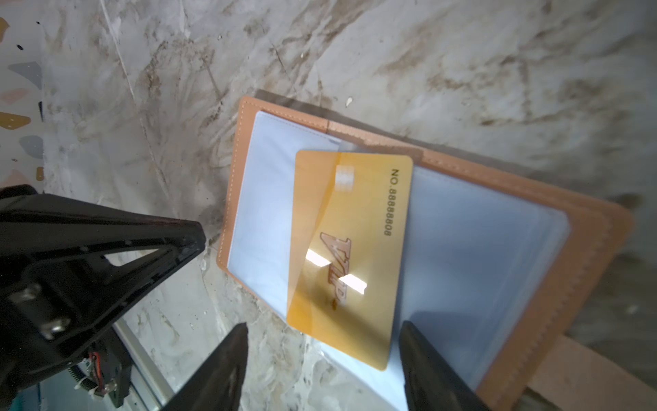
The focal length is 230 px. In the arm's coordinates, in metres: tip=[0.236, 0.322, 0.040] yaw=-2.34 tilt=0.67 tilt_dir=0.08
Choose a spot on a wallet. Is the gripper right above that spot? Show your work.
Wallet: at (512, 244)
Spot straight below the gripper: (339, 321)
Gap right in the picture ≈ 0.061 m
Gap up in the picture ≈ 0.039 m
Picture right, in the arm's axes = (cos(yaw), sin(yaw)) = (cos(-2.34), sin(-2.34)) = (-0.696, -0.718)
Picture up, in the arm's axes = (-sin(yaw), cos(yaw)) = (0.718, -0.696)
Move = gap right × picture right + gap up × picture up = 0.061 × (-0.696, -0.718) + 0.039 × (0.718, -0.696) = (-0.014, -0.071) m
New position = tip + move = (0.236, 0.322) + (-0.014, -0.071) = (0.222, 0.251) m
Distance to move = √((-0.014)² + (-0.071)²) = 0.072 m
Lined up (within 0.02 m)? 0.072 ≥ 0.02, so no
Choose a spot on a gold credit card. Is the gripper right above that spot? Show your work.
Gold credit card: at (352, 189)
Spot straight below the gripper: (339, 321)
Gap right in the picture ≈ 0.007 m
Gap up in the picture ≈ 0.056 m
Picture right, in the arm's axes = (cos(yaw), sin(yaw)) = (cos(-2.34), sin(-2.34)) = (-0.696, -0.718)
Picture up, in the arm's axes = (-sin(yaw), cos(yaw)) = (0.718, -0.696)
Move = gap right × picture right + gap up × picture up = 0.007 × (-0.696, -0.718) + 0.056 × (0.718, -0.696) = (0.035, -0.044) m
New position = tip + move = (0.236, 0.322) + (0.035, -0.044) = (0.271, 0.278) m
Distance to move = √(0.035² + (-0.044)²) = 0.056 m
Lined up (within 0.02 m)? 0.056 ≥ 0.02, so no
